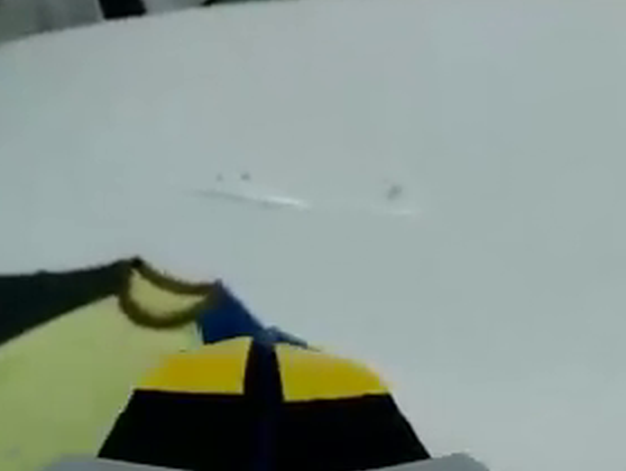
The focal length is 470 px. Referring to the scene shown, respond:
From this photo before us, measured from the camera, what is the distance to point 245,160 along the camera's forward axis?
63.8 centimetres

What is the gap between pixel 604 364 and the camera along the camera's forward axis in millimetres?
341

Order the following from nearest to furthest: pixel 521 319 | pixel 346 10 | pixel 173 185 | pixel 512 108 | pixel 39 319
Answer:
1. pixel 521 319
2. pixel 39 319
3. pixel 512 108
4. pixel 173 185
5. pixel 346 10

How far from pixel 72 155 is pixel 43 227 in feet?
0.588

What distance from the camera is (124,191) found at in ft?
2.132

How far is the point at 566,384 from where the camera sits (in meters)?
0.343

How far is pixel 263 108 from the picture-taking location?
714 mm

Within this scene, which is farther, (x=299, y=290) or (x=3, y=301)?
(x=3, y=301)

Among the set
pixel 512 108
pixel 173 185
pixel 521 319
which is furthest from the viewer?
pixel 173 185

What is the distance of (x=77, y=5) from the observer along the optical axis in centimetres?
270.9

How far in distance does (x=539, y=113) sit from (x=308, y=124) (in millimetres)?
322

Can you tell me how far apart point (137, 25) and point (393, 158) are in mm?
952

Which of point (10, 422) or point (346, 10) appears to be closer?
point (10, 422)

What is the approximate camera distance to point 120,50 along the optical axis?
1065 millimetres

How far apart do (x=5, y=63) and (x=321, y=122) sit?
1312 mm

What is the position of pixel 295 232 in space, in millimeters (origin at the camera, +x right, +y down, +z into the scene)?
(-20, -4, 532)

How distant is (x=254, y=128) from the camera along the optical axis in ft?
2.239

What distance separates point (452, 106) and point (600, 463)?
0.482 m

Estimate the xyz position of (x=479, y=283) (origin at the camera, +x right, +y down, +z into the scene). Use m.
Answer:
(0.156, 0.050, 0.432)

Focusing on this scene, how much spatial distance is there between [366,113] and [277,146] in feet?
0.440

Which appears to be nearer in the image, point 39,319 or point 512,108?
point 39,319

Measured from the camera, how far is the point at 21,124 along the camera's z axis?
91.2 centimetres

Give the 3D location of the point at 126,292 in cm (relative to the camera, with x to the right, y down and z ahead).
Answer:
(-20.8, 7.1, 51.3)
